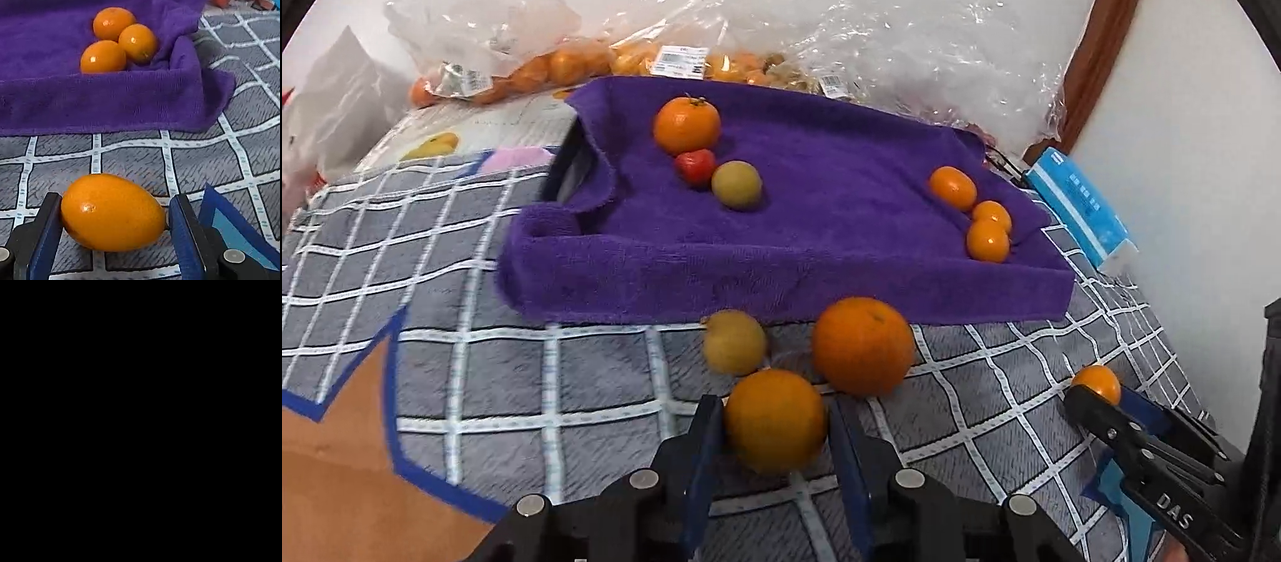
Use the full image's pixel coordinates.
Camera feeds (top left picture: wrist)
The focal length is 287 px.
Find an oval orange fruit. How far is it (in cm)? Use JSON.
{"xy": [112, 212], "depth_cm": 10.0}
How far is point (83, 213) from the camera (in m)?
0.10
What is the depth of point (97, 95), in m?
0.17
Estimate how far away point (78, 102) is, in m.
0.17
